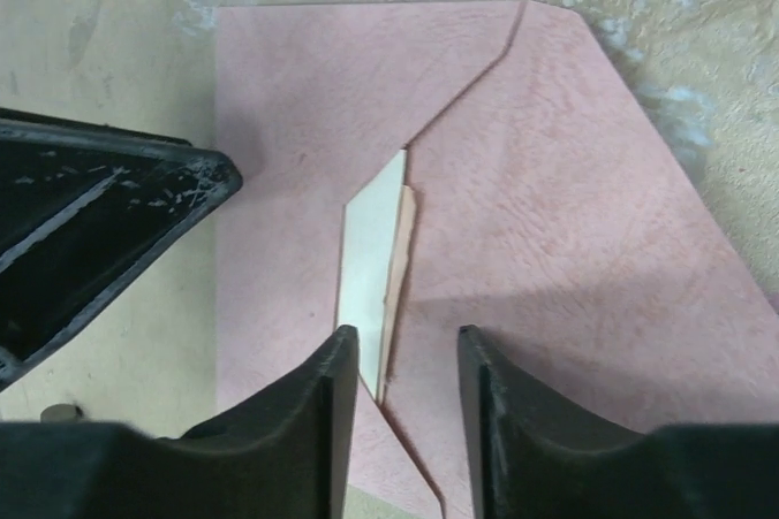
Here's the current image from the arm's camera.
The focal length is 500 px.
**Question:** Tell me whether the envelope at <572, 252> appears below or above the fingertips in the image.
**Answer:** above

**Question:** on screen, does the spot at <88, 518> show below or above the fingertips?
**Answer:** below

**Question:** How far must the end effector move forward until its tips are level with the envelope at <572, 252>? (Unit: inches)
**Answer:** 0.6 inches

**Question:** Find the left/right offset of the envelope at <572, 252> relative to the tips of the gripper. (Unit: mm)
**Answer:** 44 millimeters to the right

